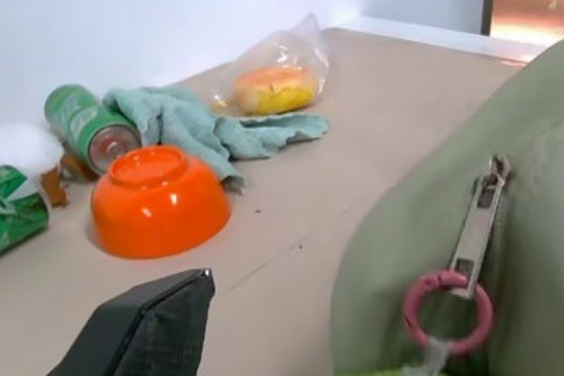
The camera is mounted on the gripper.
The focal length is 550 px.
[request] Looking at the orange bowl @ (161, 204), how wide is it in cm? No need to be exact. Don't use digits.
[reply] Ten centimetres.
